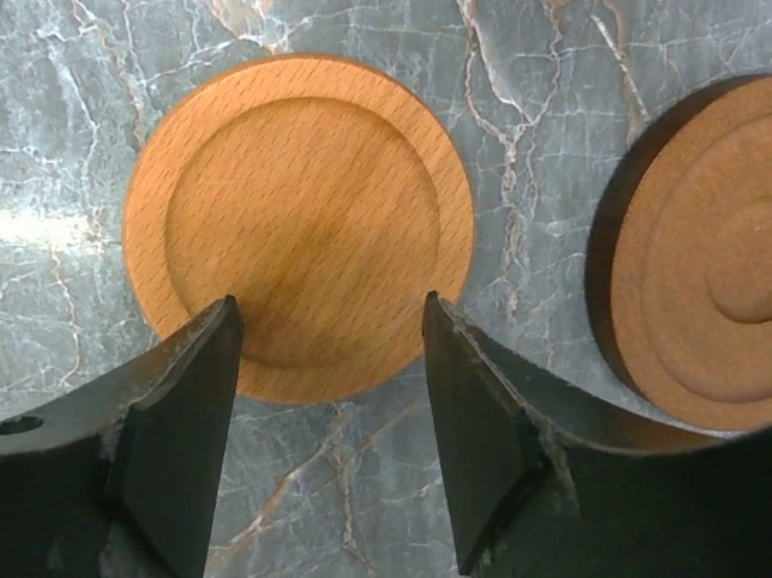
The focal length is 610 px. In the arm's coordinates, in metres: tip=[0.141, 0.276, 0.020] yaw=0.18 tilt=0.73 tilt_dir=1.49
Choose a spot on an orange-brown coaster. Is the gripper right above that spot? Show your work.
Orange-brown coaster: at (755, 229)
Spot straight below the gripper: (322, 301)
Offset right in the image: about 0.132 m
Offset up in the image: about 0.015 m
Image right, in the arm's axes = (cos(yaw), sin(yaw)) = (cos(0.18), sin(0.18)) = (0.984, 0.179)
Image up, in the arm's axes = (-sin(yaw), cos(yaw)) = (-0.179, 0.984)
Move = offset right * image right + offset up * image up = 0.132 * (0.984, 0.179) + 0.015 * (-0.179, 0.984) = (0.127, 0.038) m
Target = tip + move = (0.141, 0.276) + (0.127, 0.038) = (0.268, 0.314) m
Length of the move = sqrt(0.127^2 + 0.038^2) = 0.133 m
Lined up (within 0.02 m)? 0.133 >= 0.02, so no
